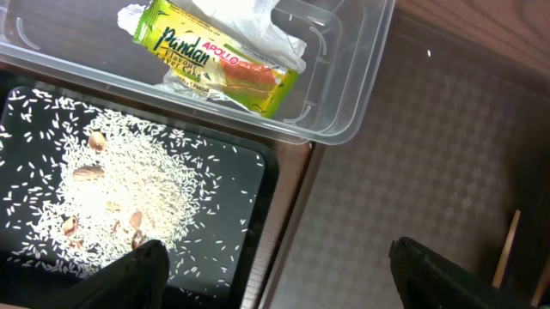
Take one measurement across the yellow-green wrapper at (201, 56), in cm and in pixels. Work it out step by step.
Physical size ~ 13.3 cm
Endpoints: (139, 22), (281, 101)
Apparent size = sqrt((281 - 139)**2 + (101 - 22)**2) = 162 px
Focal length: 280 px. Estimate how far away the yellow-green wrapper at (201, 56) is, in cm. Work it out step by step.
Distance from the camera = focal length * physical size / apparent size = 280 * 13.3 / 162 = 23.0 cm
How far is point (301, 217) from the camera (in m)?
0.296
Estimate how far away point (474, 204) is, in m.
0.321
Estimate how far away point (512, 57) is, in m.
0.318
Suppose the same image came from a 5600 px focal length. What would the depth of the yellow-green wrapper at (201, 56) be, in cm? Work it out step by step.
Distance from the camera = focal length * physical size / apparent size = 5600 * 13.3 / 162 = 459.8 cm
